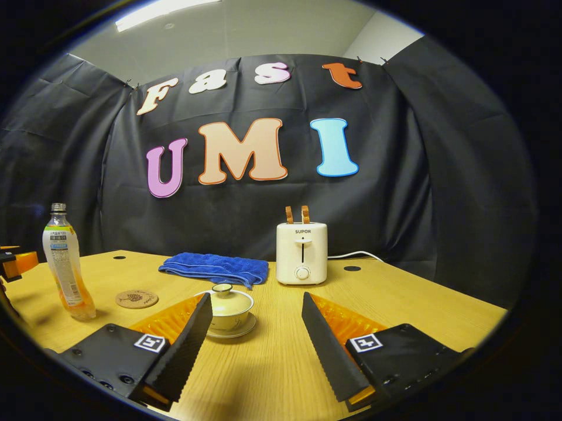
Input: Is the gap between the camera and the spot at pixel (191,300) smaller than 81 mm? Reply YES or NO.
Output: NO
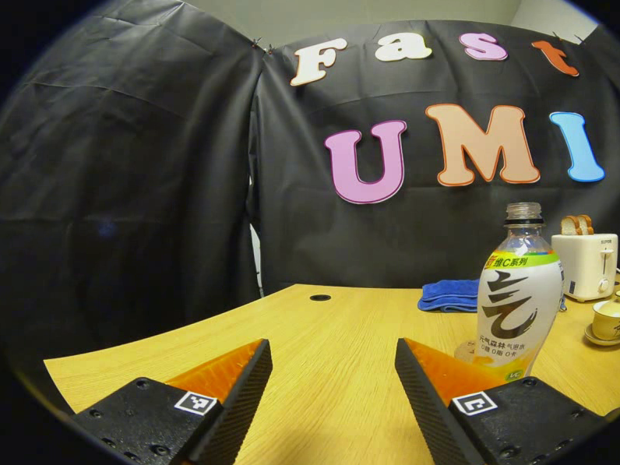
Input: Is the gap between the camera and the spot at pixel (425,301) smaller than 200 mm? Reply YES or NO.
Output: NO
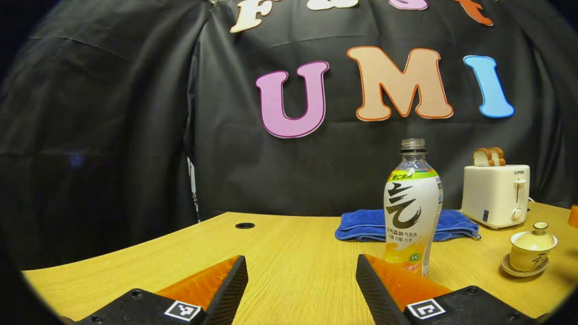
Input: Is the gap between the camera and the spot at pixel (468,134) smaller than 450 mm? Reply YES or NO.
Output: NO
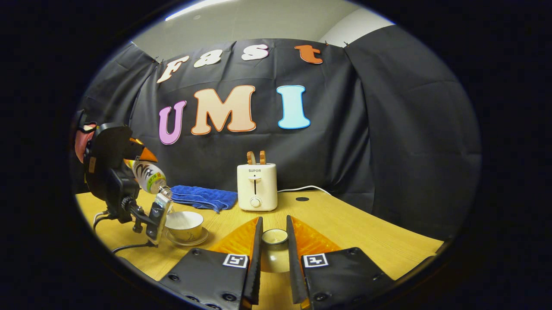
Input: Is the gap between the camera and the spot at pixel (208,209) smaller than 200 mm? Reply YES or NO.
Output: NO
